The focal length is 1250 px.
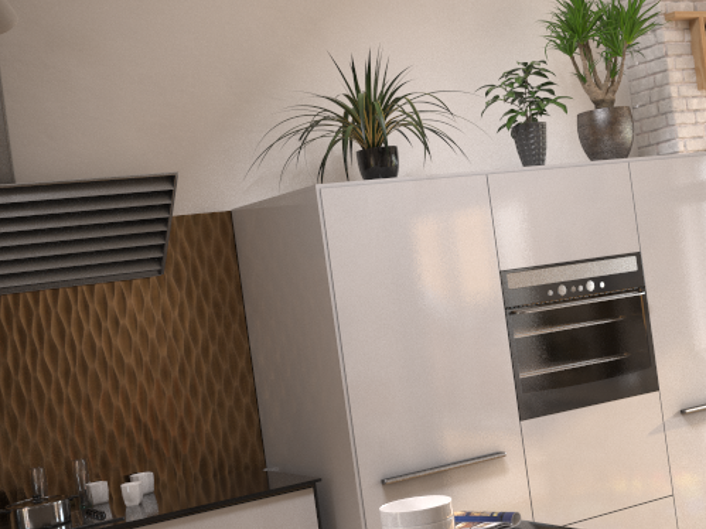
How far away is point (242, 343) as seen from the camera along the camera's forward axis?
17.1 ft

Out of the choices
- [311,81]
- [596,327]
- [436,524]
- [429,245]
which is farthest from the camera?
[311,81]

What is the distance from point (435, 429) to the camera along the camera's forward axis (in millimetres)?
4711

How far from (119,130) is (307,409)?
134cm

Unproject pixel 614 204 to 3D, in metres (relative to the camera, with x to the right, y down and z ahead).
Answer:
(1.10, -0.25, 5.22)

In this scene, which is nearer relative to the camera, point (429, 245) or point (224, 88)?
point (429, 245)

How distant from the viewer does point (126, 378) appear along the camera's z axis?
498 cm

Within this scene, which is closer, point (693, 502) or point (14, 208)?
point (14, 208)

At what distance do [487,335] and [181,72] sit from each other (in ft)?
5.42

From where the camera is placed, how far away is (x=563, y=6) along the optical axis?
5925mm

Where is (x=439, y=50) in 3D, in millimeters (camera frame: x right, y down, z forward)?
(401, -991, 5804)

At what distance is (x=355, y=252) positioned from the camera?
4.61 meters

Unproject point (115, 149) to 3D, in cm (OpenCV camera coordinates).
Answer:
(-93, -45, 503)

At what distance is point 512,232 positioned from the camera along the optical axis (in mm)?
4958

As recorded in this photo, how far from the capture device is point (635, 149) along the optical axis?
20.8ft

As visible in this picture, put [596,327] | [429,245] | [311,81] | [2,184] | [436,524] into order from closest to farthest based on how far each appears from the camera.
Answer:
[436,524]
[2,184]
[429,245]
[596,327]
[311,81]

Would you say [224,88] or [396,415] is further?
[224,88]

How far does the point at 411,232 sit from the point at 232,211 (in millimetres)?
874

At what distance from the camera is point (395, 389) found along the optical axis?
4.65m

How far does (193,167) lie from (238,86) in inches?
16.1

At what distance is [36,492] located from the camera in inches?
183

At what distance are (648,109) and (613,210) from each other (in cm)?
123

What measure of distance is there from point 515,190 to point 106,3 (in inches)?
70.2
